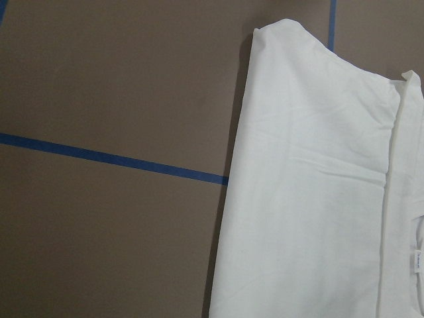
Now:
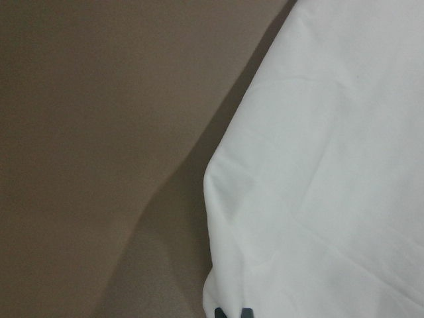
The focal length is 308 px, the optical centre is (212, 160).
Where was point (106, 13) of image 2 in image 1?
[108, 309]
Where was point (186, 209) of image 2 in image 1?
out of view
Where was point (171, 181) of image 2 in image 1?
out of view
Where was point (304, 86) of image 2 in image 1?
[246, 278]
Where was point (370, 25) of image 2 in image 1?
[271, 211]
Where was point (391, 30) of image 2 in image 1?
[286, 205]
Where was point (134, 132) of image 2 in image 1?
out of view
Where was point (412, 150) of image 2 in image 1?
[330, 274]
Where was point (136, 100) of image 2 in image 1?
out of view
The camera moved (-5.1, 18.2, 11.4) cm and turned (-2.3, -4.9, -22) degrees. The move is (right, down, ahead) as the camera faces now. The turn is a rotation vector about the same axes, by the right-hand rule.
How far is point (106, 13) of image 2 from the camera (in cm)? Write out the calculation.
In image 1: (108, 309)
Lens distortion: small
Without the rotation = (108, 309) rotated by (2.3, 4.9, 22) degrees = (94, 248)
Shift in y = 248 - 13 = 235 px
Pixels from centre = 248 - 160 = 88 px
Depth = (focal length × move down - pixels from centre × move ahead) / shift = (308 × 18.2 - 88 × 11.4) / 235 = (5605.6 - 1003.2) / 235 = 4602.4 / 235 = 19.6 cm
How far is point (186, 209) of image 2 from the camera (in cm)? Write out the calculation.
In image 1: out of view, so can't triangulate
Depth ≈ 20.9 cm
